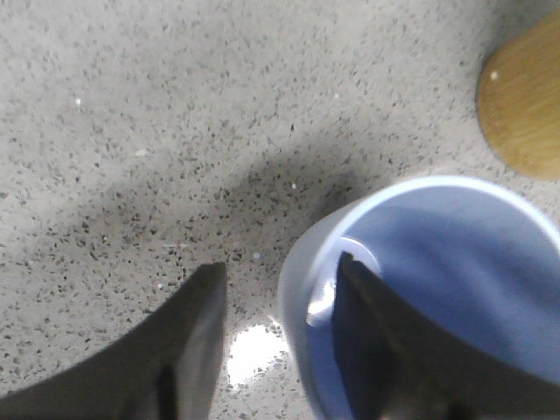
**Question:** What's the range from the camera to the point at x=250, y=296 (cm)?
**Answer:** 20.3

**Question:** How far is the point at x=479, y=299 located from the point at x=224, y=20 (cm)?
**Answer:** 16.8

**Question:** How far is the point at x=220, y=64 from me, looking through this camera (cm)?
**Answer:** 21.1

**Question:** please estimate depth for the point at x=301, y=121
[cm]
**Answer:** 21.5

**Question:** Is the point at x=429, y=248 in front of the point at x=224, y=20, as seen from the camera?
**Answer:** Yes.

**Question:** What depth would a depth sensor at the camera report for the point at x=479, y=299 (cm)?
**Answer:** 14.8

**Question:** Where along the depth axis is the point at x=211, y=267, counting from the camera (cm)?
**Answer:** 11.3

